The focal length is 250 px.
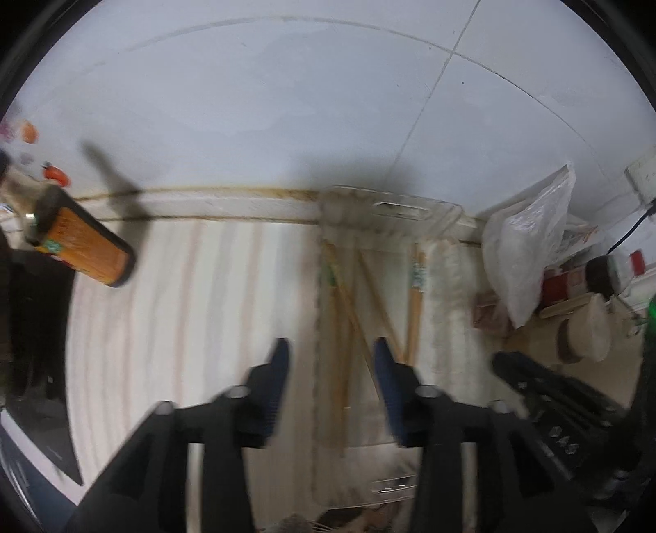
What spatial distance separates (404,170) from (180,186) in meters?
0.251

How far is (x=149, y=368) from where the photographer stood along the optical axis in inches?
9.00

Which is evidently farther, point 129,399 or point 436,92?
point 129,399

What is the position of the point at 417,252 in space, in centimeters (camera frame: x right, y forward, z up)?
(11.5, 31.0, 3.3)

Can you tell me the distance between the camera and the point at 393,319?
0.283 metres

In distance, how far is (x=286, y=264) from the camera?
0.287 metres

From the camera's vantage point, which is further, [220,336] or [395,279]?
[395,279]

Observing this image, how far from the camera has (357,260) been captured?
0.297 metres

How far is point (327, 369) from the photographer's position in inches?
10.18

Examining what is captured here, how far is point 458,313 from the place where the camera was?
0.296 metres

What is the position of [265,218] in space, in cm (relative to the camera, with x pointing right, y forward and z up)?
(-7.9, 29.6, 7.3)

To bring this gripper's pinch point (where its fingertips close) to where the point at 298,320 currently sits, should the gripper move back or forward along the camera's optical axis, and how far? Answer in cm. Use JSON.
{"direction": "forward", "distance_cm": 14.1}

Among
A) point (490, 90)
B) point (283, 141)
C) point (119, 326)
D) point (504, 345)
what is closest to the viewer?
point (490, 90)

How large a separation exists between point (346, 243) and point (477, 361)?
0.235m

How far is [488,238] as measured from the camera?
0.806 feet

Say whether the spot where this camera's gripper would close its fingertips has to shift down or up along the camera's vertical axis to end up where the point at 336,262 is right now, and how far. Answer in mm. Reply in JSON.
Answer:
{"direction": "up", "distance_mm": 53}

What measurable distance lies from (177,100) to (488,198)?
325 mm

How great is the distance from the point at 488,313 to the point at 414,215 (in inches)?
6.42

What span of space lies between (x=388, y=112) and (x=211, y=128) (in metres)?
0.146

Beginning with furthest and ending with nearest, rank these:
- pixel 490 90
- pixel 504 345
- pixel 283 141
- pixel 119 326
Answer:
pixel 504 345 > pixel 119 326 > pixel 283 141 > pixel 490 90

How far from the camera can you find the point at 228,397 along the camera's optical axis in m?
0.076

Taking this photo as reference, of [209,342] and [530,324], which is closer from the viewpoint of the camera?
[209,342]

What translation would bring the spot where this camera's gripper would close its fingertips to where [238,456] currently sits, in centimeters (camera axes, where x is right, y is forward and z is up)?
(-2.4, -7.9, -1.3)

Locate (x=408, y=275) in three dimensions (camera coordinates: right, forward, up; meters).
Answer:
(0.097, 0.300, 0.003)

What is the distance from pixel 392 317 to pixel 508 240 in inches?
6.18

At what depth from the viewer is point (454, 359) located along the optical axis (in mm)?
278

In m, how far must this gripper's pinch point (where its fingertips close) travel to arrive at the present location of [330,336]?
0.142
